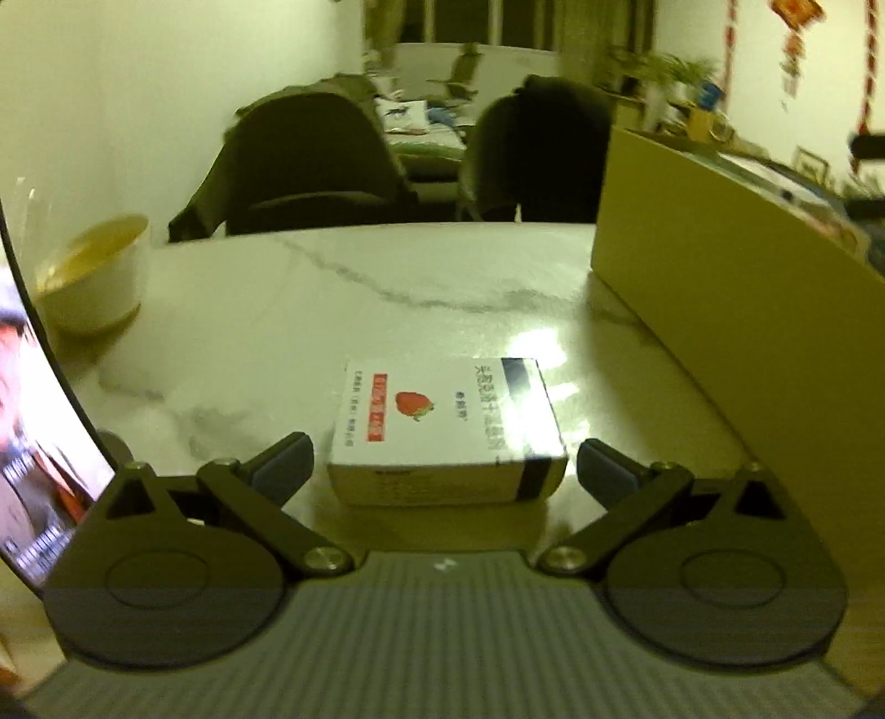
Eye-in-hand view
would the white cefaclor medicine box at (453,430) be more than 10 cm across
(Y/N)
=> N
